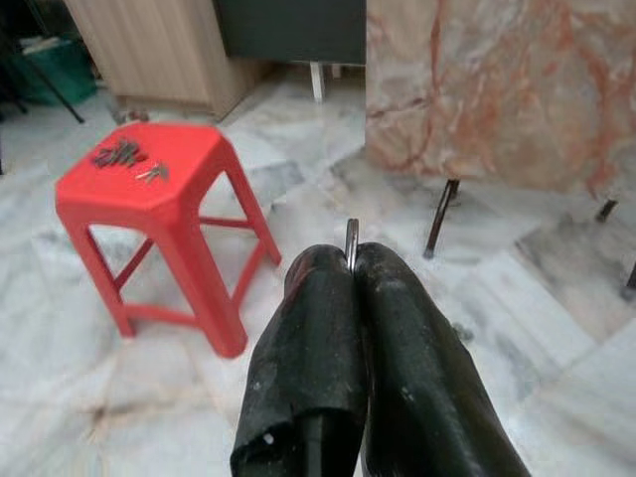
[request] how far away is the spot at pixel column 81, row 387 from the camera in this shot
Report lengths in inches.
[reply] 36.2 inches
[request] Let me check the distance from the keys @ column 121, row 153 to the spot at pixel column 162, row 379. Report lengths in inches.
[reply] 20.0 inches
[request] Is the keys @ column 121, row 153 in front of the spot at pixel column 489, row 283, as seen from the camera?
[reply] yes
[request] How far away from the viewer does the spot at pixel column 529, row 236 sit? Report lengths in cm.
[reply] 110.8 centimeters
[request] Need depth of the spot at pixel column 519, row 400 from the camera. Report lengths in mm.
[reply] 808 millimeters
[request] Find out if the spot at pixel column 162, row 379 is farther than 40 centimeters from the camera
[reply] yes
